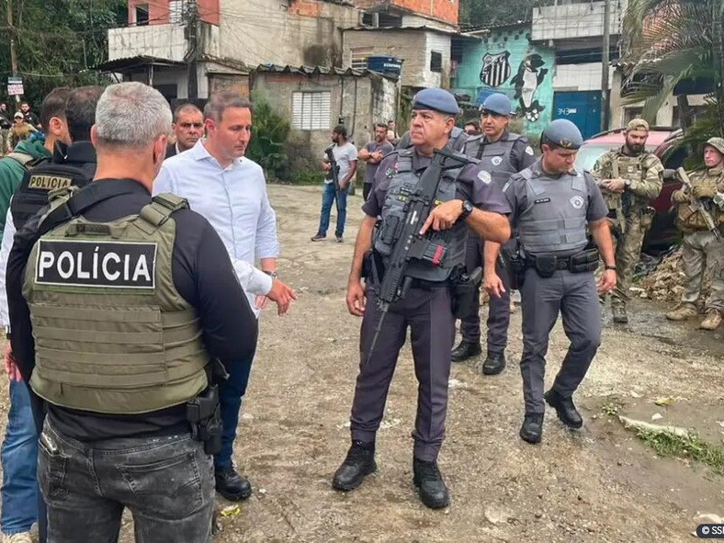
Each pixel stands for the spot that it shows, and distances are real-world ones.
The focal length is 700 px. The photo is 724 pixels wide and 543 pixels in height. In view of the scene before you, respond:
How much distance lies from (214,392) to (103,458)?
334 mm

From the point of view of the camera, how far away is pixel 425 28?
27281 millimetres

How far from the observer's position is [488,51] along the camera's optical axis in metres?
30.4

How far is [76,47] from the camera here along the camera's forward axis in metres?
27.1

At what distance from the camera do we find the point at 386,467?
3.70 meters

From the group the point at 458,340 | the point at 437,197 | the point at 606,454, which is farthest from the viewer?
the point at 458,340

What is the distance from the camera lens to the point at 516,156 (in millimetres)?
5489

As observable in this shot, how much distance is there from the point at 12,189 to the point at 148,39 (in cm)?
2466

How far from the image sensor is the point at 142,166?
6.14ft

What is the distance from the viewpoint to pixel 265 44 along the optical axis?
83.7 feet

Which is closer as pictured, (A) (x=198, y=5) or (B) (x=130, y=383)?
(B) (x=130, y=383)

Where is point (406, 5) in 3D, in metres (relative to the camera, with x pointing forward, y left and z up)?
(31.79, -2.00, 12.01)

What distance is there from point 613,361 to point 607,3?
74.2 feet

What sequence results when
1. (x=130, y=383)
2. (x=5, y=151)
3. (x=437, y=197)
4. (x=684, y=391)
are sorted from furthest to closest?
(x=5, y=151), (x=684, y=391), (x=437, y=197), (x=130, y=383)

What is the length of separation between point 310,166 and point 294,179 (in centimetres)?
91

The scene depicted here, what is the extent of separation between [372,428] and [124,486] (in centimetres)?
181

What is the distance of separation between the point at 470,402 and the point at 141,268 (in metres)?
3.30

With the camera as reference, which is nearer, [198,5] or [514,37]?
[198,5]

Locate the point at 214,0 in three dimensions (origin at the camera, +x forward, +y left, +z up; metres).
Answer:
(24.02, 5.06, 9.29)

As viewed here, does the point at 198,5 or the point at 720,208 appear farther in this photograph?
the point at 198,5

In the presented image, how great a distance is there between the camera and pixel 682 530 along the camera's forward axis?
128 inches

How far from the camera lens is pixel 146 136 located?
72.9 inches

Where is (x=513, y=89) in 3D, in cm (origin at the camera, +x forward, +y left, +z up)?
(2995, -639, 770)
